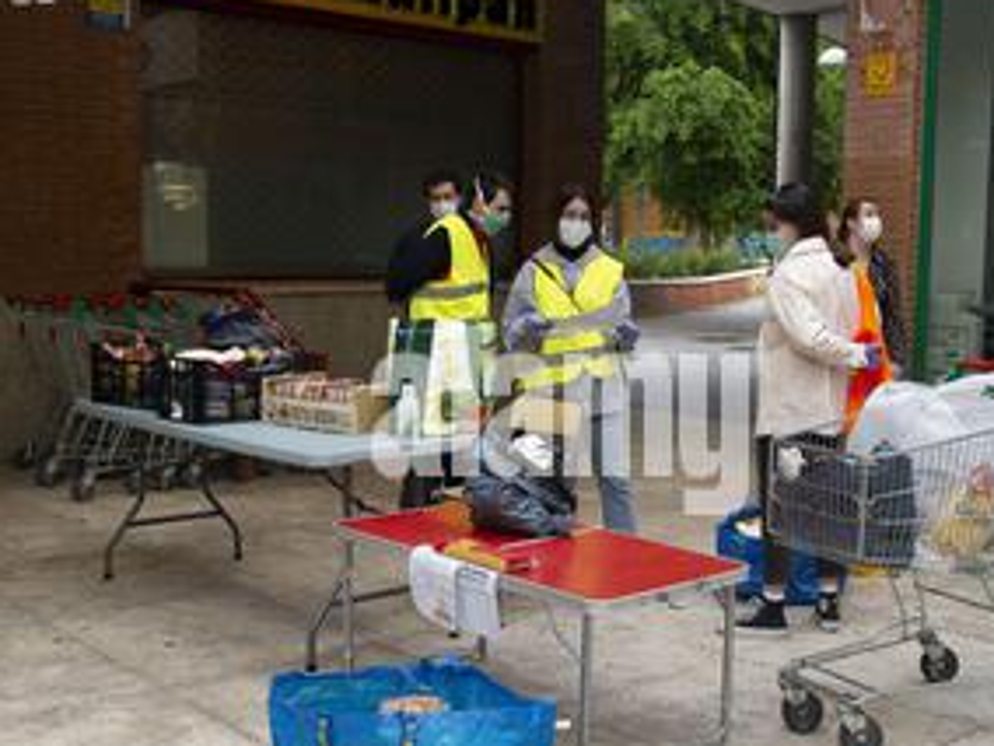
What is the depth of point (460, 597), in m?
4.539
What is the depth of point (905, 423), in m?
4.770
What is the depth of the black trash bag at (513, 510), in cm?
499.6
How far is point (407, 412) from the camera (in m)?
5.840
